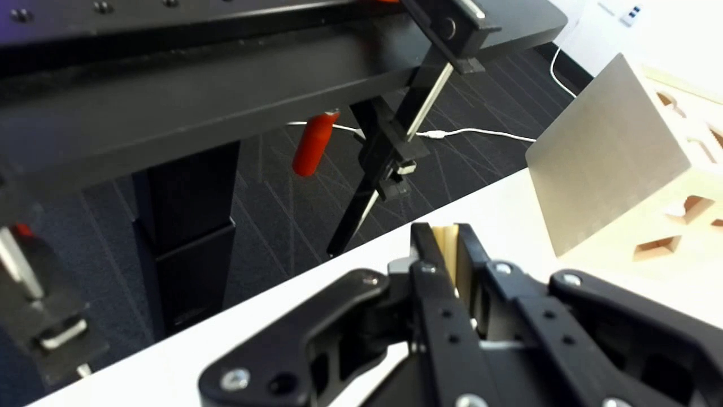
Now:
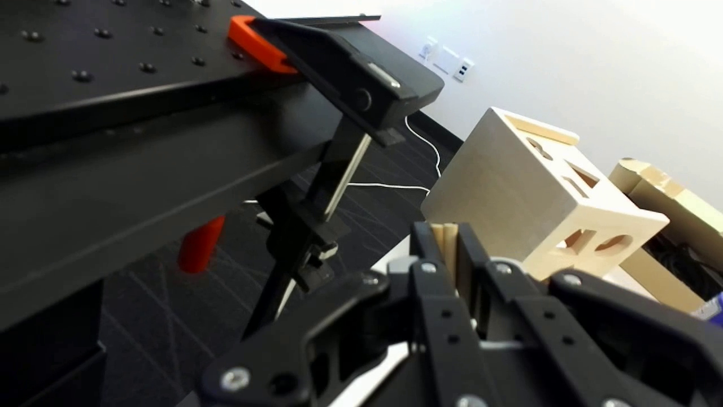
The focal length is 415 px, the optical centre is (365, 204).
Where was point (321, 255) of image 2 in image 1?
[399, 170]
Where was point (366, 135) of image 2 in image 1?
[448, 63]
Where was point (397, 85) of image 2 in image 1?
[482, 15]
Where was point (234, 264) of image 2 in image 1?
[350, 190]
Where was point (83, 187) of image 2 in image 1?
[219, 79]
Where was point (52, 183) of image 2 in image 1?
[200, 74]
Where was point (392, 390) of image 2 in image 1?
on the gripper
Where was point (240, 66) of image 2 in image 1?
out of view
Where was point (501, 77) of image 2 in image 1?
[685, 22]
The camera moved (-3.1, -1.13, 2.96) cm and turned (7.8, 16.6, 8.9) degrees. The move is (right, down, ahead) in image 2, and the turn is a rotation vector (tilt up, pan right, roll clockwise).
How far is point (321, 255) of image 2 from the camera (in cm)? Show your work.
Match in image 1: (399, 170)
Lens distortion: small
Corrected for the turn = (399, 170) rotated by (-7.8, -16.6, -8.9) degrees = (276, 231)
Disparity in x = 276 - 321 = -45 px
Pixels from centre = 276 - 365 = -89 px
Depth = (focal length * move right - pixels from centre * move ahead) / disparity = (415 * (-3.1) - (-89) * 2.96) / (-45) = (-1286.5 - (-263.44)) / (-45) = -1023.06 / (-45) = 22.7 cm
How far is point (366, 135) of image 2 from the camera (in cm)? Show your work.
Match in image 1: (448, 63)
Lens distortion: small
Corrected for the turn = (448, 63) rotated by (-7.8, -16.6, -8.9) degrees = (309, 123)
Disparity in x = 309 - 366 = -57 px
Pixels from centre = 309 - 365 = -56 px
Depth = (focal length * move right - pixels from centre * move ahead) / disparity = (415 * (-3.1) - (-56) * 2.96) / (-57) = (-1286.5 - (-165.76)) / (-57) = -1120.74 / (-57) = 19.7 cm
